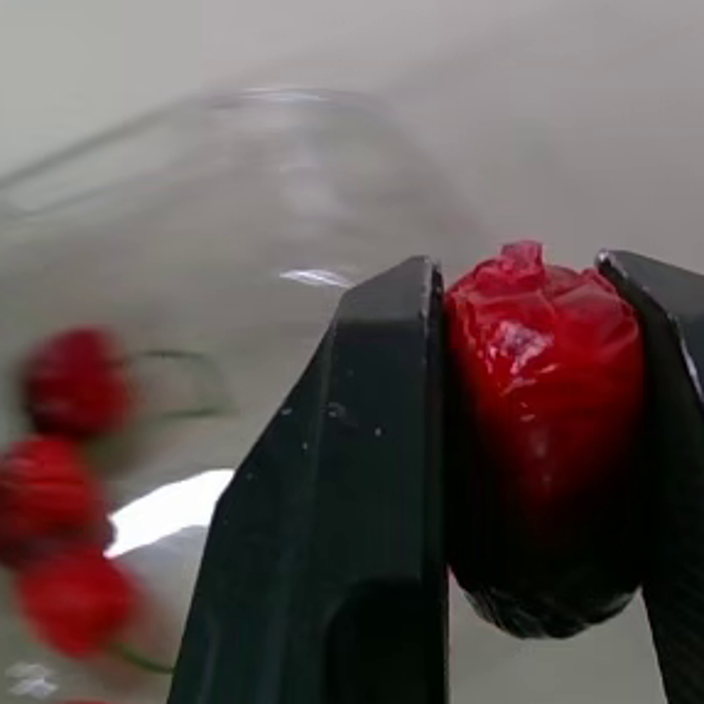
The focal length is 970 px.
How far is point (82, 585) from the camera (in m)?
0.222
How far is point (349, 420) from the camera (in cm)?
6.6
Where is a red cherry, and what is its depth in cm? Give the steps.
Location: (74, 383)
Endpoints: (63, 331), (85, 436)
Apparent size = √((85 - 63)² + (436 - 331)²) = 107 px
Physical size ≈ 2.9 cm
Distance from the camera = focal length · physical size / apparent size = 970 · 2.9 / 107 = 26.3 cm
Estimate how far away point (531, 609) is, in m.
0.076
